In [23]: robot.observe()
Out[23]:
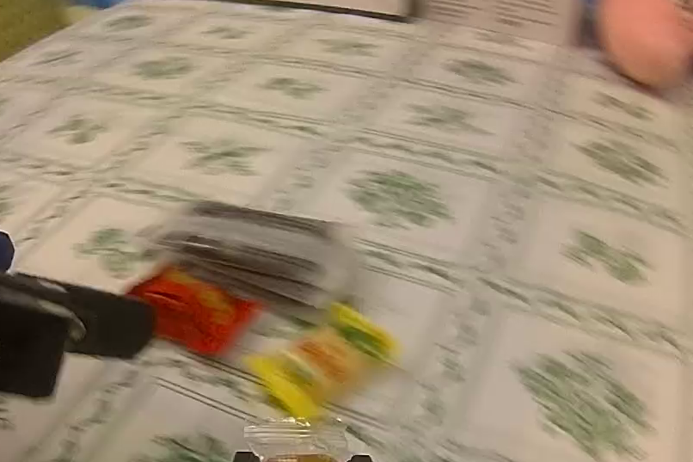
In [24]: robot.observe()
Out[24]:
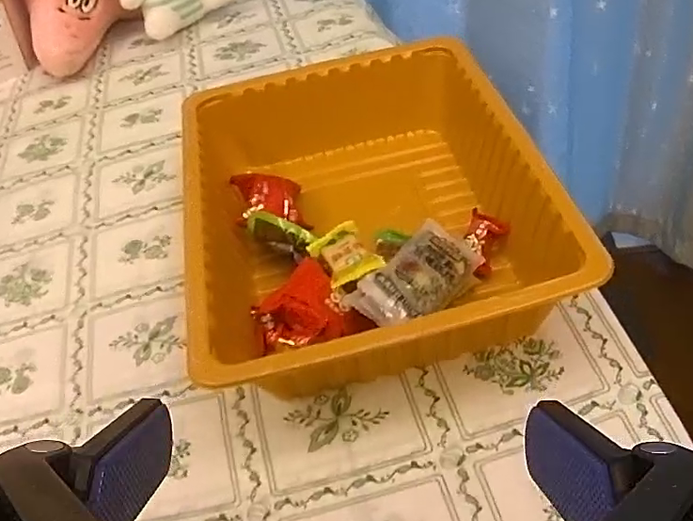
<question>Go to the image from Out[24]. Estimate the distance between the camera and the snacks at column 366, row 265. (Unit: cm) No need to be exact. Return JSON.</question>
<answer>{"result_cm": 39}</answer>
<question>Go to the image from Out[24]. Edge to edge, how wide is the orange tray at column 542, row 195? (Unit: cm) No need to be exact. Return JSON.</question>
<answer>{"result_cm": 22}</answer>
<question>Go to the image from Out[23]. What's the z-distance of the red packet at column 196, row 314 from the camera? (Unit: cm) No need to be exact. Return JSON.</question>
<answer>{"result_cm": 22}</answer>
